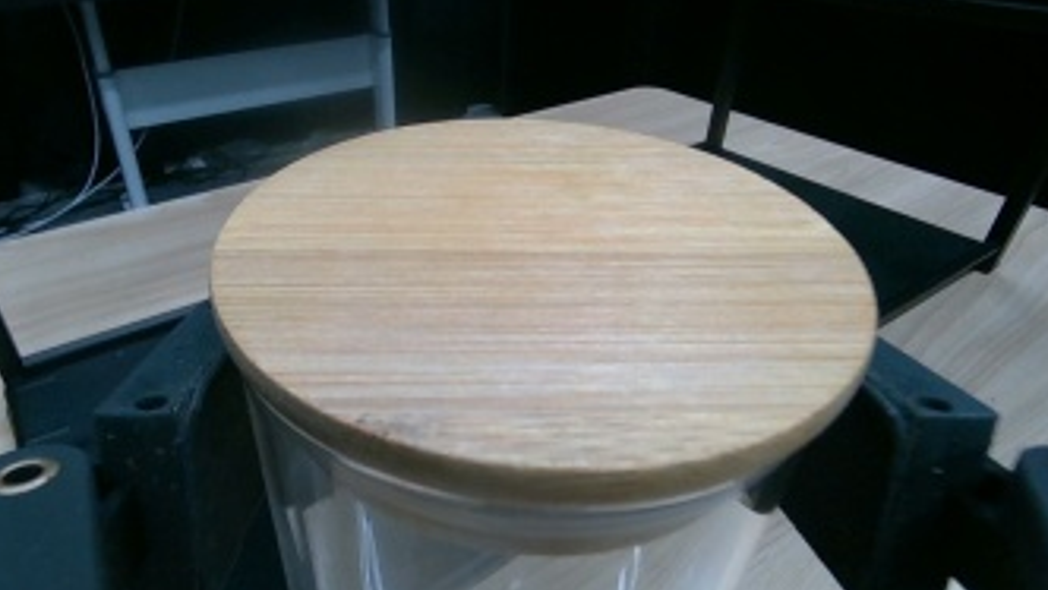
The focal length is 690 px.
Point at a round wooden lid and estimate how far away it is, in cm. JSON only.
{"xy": [544, 313], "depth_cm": 7.0}
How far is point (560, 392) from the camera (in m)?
0.061
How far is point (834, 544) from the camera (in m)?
0.079
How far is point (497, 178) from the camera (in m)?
0.094
